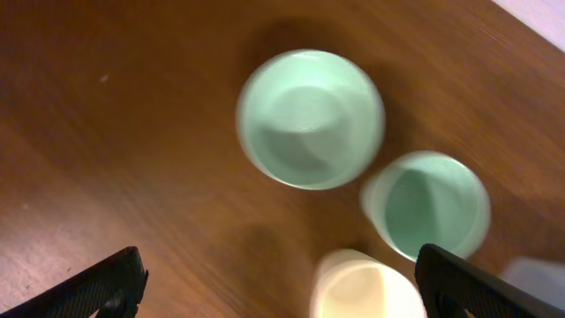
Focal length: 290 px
To move the green cup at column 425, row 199 off the picture by the shortest route, should it be slid right or left? Answer: Right
Seen from the wrist camera, if the arm fetches the green cup and brings it back to the gripper's starting point, is the trip out a move to the left? Answer: No
